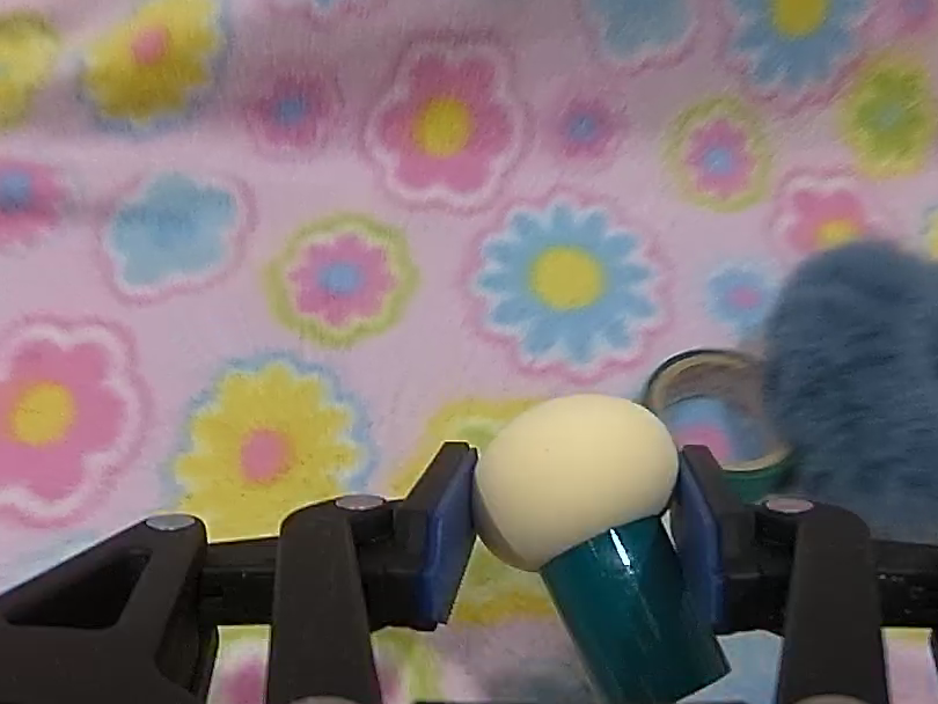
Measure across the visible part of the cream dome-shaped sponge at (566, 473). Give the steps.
Actual span ≈ 3.4 cm
Endpoints: (478, 514), (666, 428)
Span in the image = √((666 - 478)² + (514 - 428)²) = 207 px
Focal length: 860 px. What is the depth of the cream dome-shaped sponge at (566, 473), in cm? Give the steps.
Distance from the camera = focal length · actual span / span in the image = 860 · 3.4 / 207 = 14.1 cm
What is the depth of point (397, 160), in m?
0.320
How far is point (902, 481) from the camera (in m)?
0.223
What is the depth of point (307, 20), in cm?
29.7
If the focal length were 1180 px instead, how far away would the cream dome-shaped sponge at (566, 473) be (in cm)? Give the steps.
Distance from the camera = focal length · actual span / span in the image = 1180 · 3.4 / 207 = 19.4 cm
